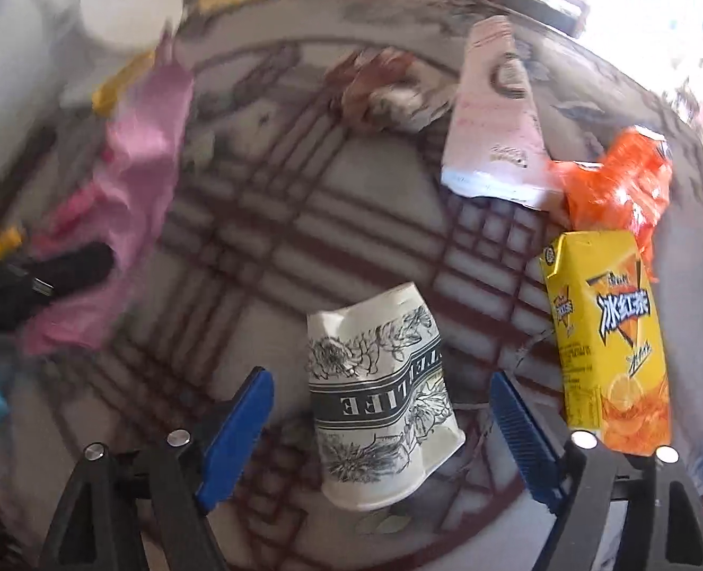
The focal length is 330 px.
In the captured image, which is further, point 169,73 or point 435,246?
point 435,246

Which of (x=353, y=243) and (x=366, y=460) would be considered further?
(x=353, y=243)

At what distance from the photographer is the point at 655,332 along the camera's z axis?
115 mm

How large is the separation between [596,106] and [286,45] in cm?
32.3

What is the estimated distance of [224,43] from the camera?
0.268m

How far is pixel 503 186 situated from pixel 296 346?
0.470ft

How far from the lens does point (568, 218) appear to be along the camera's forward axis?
0.576ft

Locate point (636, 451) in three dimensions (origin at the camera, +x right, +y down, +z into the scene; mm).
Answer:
(140, 84, 98)

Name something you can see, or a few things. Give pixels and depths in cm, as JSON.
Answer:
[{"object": "flattened carton", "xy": [492, 128], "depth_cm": 16.5}, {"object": "juice carton", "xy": [608, 340], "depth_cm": 12.0}, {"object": "crumpled bag", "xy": [619, 186], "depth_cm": 14.4}, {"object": "dented paper cup", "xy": [380, 398], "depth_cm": 11.4}]

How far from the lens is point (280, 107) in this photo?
22.1 cm

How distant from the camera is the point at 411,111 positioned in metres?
0.153

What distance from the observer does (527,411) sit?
0.081 meters

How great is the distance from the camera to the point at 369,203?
0.620 feet

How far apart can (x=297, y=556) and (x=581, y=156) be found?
0.339 m

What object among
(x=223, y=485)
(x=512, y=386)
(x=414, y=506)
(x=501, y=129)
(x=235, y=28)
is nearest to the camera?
(x=223, y=485)

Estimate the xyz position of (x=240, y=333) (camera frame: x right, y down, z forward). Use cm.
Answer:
(-6.0, 2.5, 16.7)

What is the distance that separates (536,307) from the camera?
0.165 metres

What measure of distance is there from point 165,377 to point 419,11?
1.433ft
